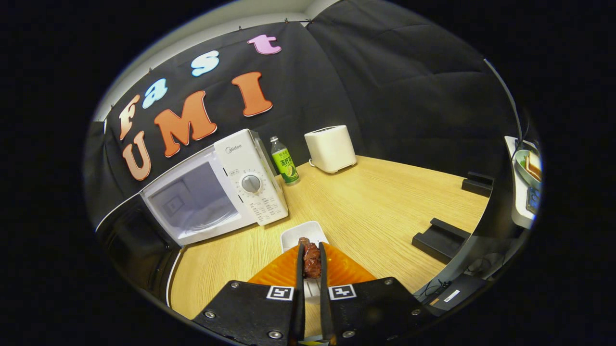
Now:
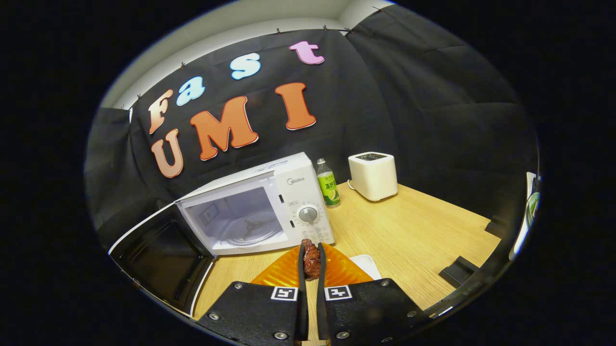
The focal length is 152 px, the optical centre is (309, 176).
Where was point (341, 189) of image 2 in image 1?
[302, 168]
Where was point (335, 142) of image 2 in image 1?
[292, 124]
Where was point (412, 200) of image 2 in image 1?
[372, 167]
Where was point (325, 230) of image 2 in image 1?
[273, 201]
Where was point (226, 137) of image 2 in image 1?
[187, 131]
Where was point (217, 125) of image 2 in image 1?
[178, 121]
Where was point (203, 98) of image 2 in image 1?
[165, 98]
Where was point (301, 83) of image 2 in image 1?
[256, 72]
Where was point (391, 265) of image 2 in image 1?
[349, 235]
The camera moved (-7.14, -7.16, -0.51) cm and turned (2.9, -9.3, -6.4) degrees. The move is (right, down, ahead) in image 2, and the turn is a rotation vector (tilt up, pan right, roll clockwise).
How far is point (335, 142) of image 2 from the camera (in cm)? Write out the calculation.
In image 1: (292, 124)
Lens distortion: too large to triangulate
Depth by eye ≈ 78.5 cm
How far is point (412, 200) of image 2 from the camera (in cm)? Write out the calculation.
In image 1: (372, 167)
Lens distortion: too large to triangulate
Depth by eye ≈ 42.5 cm
